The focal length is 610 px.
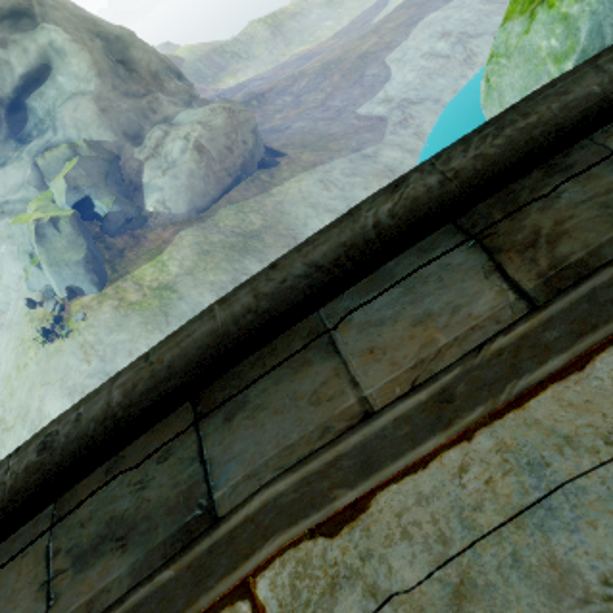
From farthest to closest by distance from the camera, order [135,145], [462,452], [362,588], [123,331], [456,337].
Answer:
[135,145]
[123,331]
[456,337]
[462,452]
[362,588]

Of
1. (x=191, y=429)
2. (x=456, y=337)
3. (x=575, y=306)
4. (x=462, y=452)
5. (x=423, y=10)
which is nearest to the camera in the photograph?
(x=462, y=452)

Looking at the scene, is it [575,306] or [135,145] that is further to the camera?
[135,145]

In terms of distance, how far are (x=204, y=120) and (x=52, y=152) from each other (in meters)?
8.19

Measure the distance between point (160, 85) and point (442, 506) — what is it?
41167 mm

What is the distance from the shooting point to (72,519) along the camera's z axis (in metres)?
1.73

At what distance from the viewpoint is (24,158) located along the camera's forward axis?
3583 cm

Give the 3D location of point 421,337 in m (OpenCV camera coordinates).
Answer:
(0.28, 0.07, 1.45)

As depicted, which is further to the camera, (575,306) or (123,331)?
(123,331)

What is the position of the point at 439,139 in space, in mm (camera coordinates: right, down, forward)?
(8594, -10736, 38295)

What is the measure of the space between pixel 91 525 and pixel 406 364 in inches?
36.5

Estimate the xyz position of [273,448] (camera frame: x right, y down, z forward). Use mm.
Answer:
(-69, 331, 1468)

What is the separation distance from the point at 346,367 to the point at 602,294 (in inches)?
24.4

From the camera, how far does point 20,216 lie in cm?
3147

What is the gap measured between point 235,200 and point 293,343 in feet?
110

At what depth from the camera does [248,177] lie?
3608 centimetres

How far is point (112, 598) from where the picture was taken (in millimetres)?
1420

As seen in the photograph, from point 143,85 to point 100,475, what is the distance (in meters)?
39.8

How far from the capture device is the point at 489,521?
1020mm

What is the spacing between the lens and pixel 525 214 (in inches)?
61.4

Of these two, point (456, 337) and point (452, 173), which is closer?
point (456, 337)

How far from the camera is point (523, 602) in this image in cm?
90

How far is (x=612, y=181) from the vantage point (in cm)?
146
